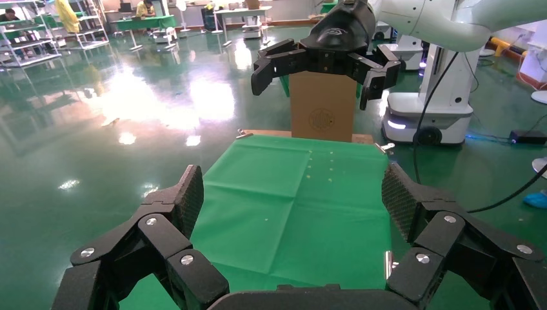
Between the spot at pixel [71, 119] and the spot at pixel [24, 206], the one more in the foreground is the spot at pixel [24, 206].
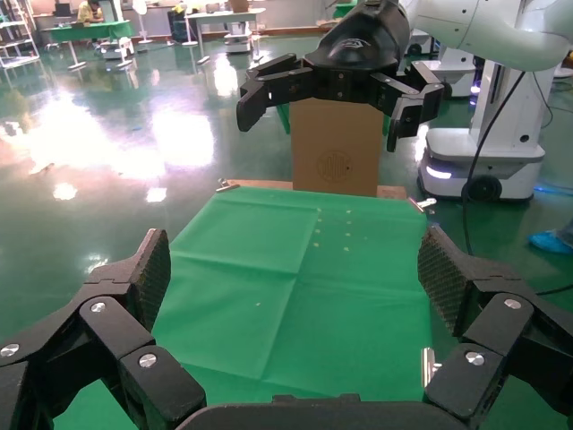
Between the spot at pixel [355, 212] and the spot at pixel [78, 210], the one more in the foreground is the spot at pixel [355, 212].
